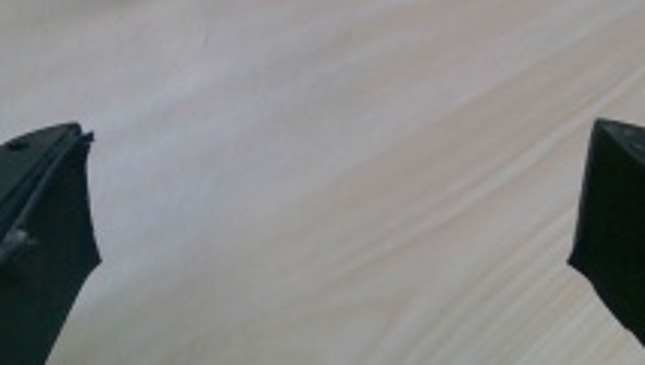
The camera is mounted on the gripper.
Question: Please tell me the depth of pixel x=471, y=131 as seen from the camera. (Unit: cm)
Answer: The distance between the lens and pixel x=471, y=131 is 21.8 cm.

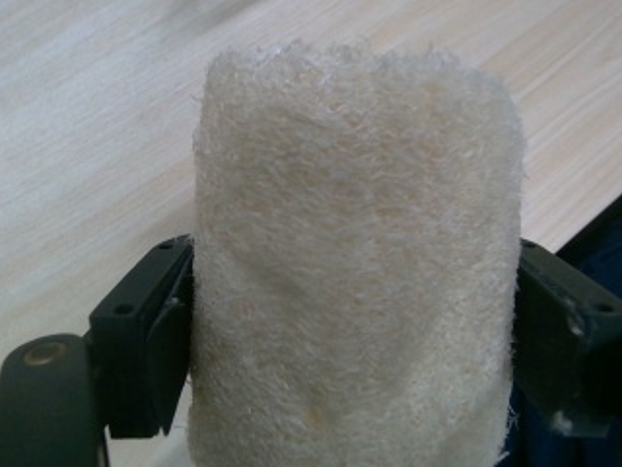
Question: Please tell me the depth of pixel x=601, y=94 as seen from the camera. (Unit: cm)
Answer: The distance between the lens and pixel x=601, y=94 is 22.6 cm.

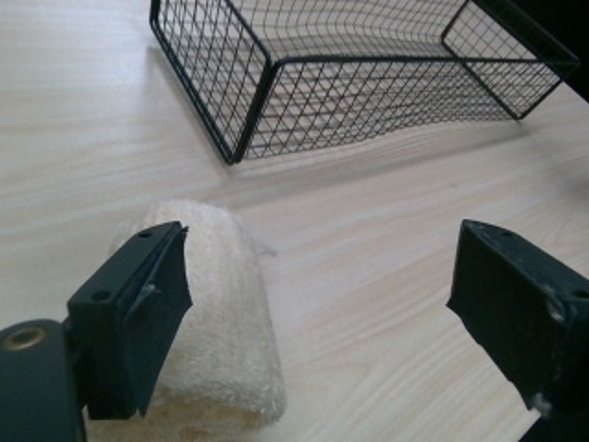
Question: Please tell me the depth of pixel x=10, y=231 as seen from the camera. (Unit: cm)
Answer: The distance between the lens and pixel x=10, y=231 is 17.8 cm.

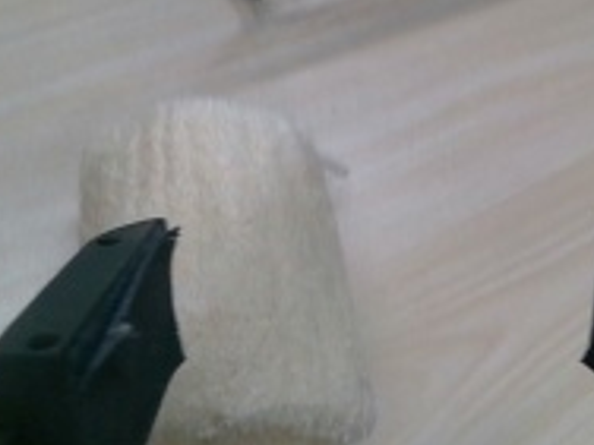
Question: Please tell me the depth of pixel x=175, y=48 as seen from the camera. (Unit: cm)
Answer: The distance between the lens and pixel x=175, y=48 is 22.4 cm.

